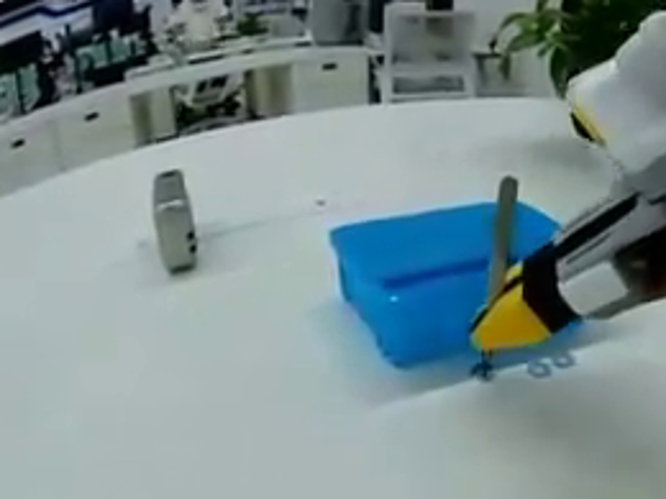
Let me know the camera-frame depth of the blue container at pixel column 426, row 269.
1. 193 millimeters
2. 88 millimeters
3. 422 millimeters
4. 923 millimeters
3.
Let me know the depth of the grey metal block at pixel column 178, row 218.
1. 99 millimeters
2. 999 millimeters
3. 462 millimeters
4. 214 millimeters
3.
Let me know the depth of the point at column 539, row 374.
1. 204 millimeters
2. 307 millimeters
2.
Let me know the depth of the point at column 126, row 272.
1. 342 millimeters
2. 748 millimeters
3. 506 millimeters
3.
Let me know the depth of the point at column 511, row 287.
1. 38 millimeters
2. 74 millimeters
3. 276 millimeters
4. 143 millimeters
3.
